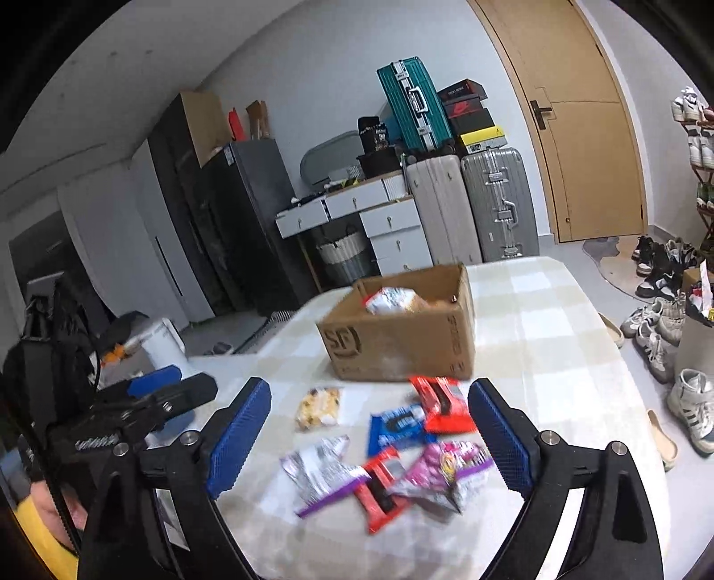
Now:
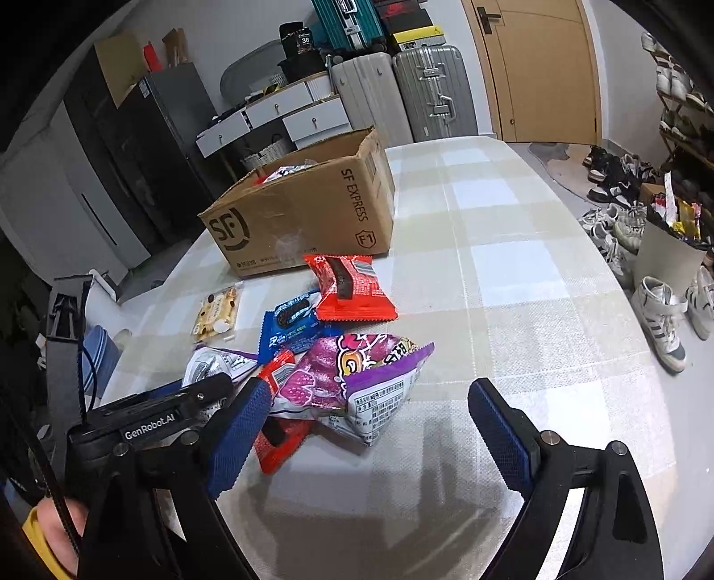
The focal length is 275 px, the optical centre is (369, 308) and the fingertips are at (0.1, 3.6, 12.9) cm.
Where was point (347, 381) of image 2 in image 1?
[449, 473]
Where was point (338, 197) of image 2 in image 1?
[441, 335]
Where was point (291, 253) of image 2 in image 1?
[393, 369]
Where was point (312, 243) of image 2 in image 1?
[413, 365]
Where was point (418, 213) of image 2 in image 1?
[493, 341]
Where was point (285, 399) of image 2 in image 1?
[409, 482]
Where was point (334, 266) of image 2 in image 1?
[435, 390]
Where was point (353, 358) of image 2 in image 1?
[450, 458]
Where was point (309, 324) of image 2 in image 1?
[415, 432]
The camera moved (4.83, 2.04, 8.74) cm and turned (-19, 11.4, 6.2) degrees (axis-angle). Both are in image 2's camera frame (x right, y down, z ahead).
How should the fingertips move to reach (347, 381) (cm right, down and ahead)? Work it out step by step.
In image 1: (449, 473)
Lens distortion: too large to triangulate
Depth ~ 13.9 cm
Right of the camera = (x - centre x) * depth / focal length = (347 - 369) * 13.9 / 275 = -1.1 cm
Down from the camera = (y - centre y) * depth / focal length = (381 - 308) * 13.9 / 275 = 3.7 cm
From the fingertips = (right, down, depth) - fingertips = (-1.1, 3.7, 13.9) - (0.1, 3.6, 12.9) = (-1.2, 0.1, 1.0) cm
Between the fingers? maybe
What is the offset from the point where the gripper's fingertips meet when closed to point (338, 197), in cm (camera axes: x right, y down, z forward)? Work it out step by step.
In image 1: (441, 335)
Lens distortion: too large to triangulate
Depth ~ 23.6 cm
Right of the camera ~ -2.9 cm
Down from the camera ~ -10.2 cm
From the fingertips = (right, down, depth) - fingertips = (-2.9, -10.2, 23.6) - (0.1, 3.6, 12.9) = (-3.0, -13.8, 10.7) cm
Between the fingers? no
